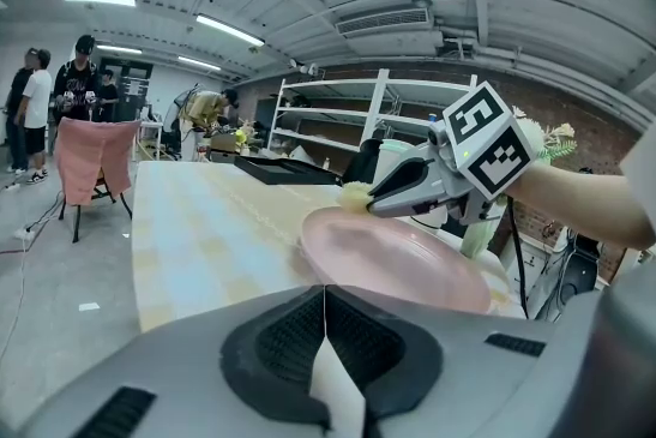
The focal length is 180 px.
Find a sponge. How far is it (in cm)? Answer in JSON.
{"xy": [353, 198], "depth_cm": 24.3}
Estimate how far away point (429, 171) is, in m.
0.19
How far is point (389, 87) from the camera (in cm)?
189.9
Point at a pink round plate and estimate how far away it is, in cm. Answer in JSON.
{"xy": [383, 256], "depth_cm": 24.8}
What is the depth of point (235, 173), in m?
0.49
